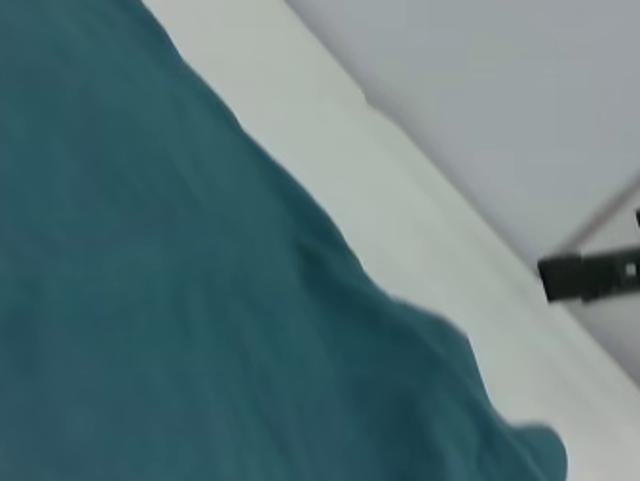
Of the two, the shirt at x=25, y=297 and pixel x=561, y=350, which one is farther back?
pixel x=561, y=350
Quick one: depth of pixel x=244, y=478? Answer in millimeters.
about 389 millimeters
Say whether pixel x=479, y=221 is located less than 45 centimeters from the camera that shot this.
no
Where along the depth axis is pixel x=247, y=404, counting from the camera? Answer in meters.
about 0.425 meters
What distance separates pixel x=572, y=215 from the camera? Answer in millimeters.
about 852 millimeters
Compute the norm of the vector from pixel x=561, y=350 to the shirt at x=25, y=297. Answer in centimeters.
about 46.5 centimeters
